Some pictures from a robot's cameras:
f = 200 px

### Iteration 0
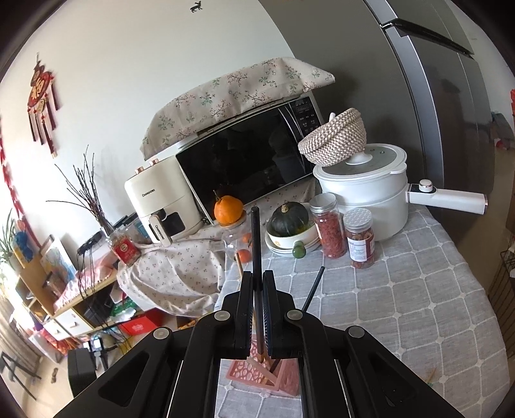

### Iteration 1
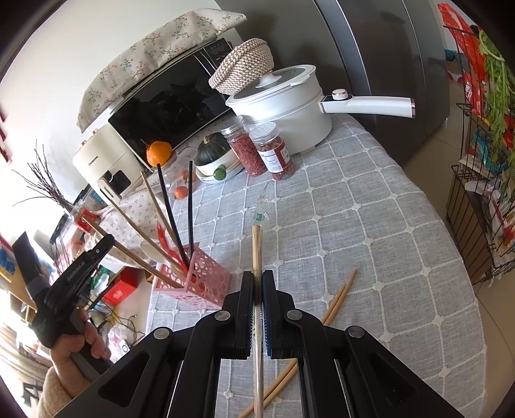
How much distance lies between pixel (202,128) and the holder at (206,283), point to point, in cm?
52.6 centimeters
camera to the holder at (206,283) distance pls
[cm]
27.4 centimeters
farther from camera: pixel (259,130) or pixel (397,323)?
pixel (259,130)
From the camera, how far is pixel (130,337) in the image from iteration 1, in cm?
75.6 centimeters
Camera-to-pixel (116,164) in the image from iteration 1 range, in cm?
55.0 centimeters
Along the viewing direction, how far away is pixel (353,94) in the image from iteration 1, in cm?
42.1 centimeters
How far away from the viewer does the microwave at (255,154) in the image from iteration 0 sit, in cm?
55.2 centimeters
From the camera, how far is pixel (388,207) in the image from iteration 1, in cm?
26.8 centimeters
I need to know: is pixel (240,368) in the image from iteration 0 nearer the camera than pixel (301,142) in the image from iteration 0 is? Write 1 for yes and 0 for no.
1
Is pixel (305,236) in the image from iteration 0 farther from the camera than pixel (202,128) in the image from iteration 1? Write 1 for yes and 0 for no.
0
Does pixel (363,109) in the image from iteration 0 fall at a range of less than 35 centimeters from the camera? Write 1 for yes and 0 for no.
0
